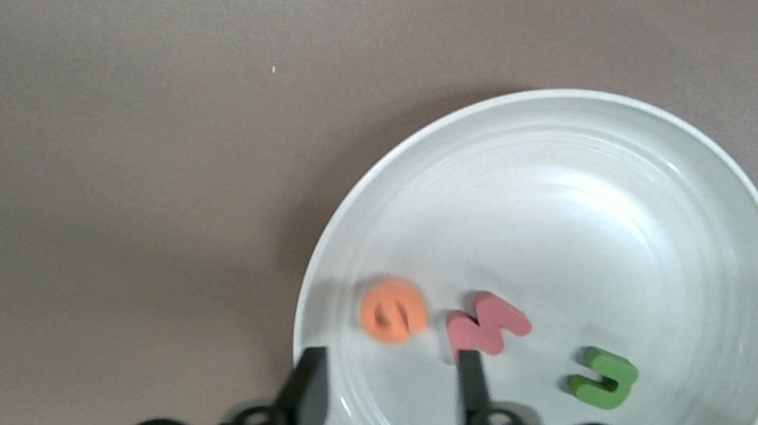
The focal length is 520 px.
- Horizontal alignment with the beige plate at (692, 205) requires moving which way, left or right?
- Right
- Approach-axis distance from fingertips to the beige plate at (692, 205), please. (in inches)
- 2.0 inches
